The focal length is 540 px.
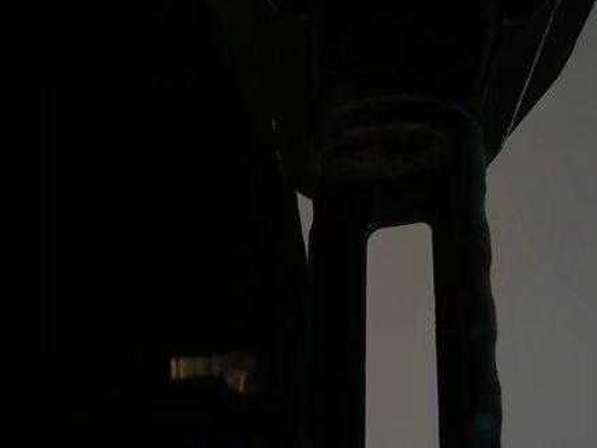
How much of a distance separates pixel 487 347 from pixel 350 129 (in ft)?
0.101

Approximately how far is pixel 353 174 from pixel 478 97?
0.060ft

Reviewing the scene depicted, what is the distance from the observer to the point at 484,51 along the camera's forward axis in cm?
6.5

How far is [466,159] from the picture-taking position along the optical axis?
6.4cm

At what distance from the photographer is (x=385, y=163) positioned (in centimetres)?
6.9

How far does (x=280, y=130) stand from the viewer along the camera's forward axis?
0.260 ft

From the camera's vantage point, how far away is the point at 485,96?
6.8cm

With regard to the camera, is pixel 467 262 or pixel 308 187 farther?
pixel 308 187

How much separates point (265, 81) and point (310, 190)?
0.017 meters

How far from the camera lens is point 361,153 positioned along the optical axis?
0.069 meters

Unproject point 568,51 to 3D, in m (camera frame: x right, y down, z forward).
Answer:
(0.036, -0.023, 0.071)

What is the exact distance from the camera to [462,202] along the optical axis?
62mm

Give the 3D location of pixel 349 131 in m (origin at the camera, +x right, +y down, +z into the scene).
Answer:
(0.006, -0.011, 0.068)

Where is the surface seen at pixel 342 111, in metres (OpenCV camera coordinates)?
(0.006, -0.014, 0.067)

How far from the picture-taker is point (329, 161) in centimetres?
7.1

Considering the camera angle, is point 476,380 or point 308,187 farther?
point 308,187

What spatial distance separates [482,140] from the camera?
0.066 metres
